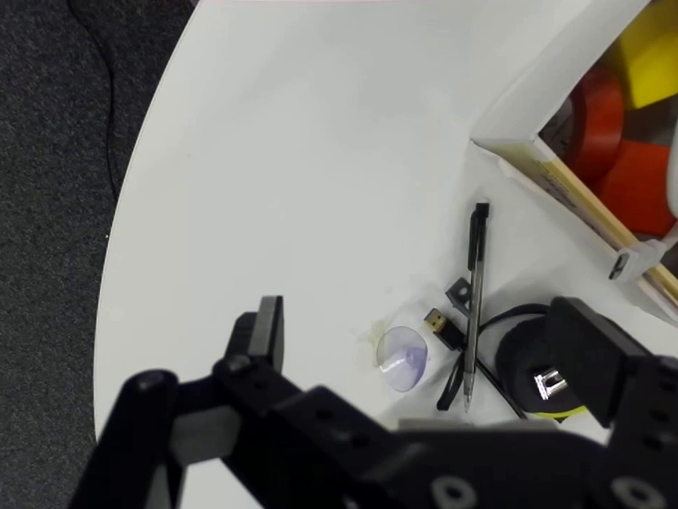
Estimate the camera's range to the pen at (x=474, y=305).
34 cm
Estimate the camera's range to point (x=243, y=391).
10 cm
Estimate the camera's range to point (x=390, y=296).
35 cm
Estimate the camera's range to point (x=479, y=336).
35 cm
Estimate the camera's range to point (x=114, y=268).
34 cm
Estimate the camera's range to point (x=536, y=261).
34 cm
